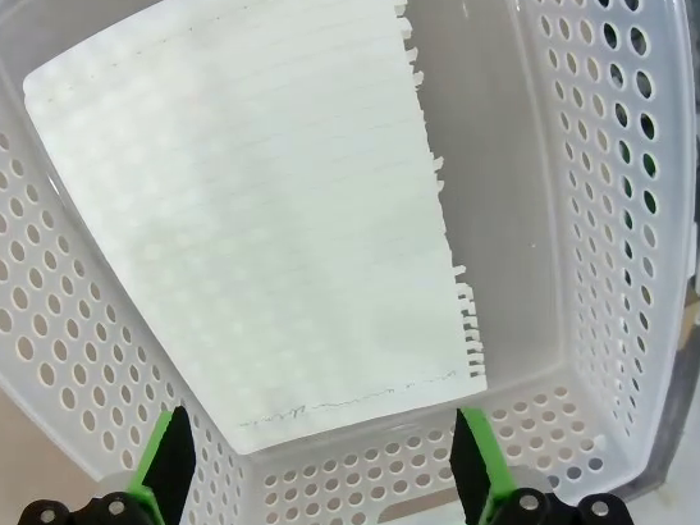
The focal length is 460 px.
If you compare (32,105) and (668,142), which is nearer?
(668,142)

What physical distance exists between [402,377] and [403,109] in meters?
0.128

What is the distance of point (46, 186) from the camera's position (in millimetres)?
154

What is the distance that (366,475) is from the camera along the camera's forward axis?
0.225 meters

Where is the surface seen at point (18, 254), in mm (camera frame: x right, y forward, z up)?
(-113, 130, 4)

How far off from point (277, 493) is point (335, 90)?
20.4 centimetres

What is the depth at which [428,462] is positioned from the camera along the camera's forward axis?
0.725 ft

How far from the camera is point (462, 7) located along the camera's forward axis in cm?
14.1

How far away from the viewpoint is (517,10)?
0.142 metres

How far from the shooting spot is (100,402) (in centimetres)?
14.9

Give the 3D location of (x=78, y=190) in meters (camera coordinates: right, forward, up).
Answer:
(-0.104, 0.157, 0.029)

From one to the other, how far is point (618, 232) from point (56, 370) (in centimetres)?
20.0

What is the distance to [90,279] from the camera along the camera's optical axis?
167 millimetres

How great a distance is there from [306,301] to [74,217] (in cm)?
10.3

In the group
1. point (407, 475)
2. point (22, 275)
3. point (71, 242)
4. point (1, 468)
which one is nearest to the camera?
point (22, 275)

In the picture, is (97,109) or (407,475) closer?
(97,109)

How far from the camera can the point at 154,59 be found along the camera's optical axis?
13.8 centimetres
